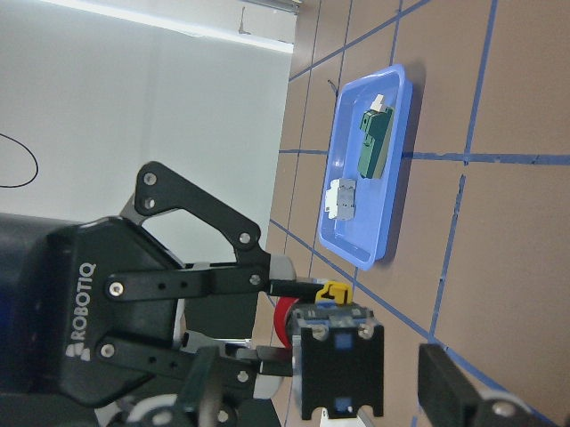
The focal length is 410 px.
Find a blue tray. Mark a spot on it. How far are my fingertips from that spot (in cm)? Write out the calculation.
Where the fingertips would meet: pixel (317, 362), depth ≈ 16.0 cm
Blue tray: pixel (359, 239), depth ≈ 76.7 cm
Ahead = object depth - fingertip depth = 76.7 - 16.0 = 60.7 cm
Right of the fingertips ≈ 12.3 cm
Down from the fingertips ≈ -0.9 cm
Distance = sqrt(ahead^2 + right^2 + down^2) = sqrt(60.7^2 + 12.3^2 + (-0.9)^2) = 61.9 cm
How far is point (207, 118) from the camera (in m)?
1.985
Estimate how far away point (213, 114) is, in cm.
198.7
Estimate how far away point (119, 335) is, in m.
0.175
